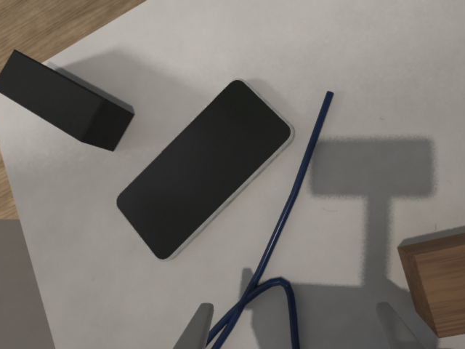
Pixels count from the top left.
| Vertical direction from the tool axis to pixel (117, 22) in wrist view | up |
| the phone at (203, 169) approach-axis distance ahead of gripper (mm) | 100 |
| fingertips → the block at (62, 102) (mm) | 226 |
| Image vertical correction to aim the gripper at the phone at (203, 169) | up |
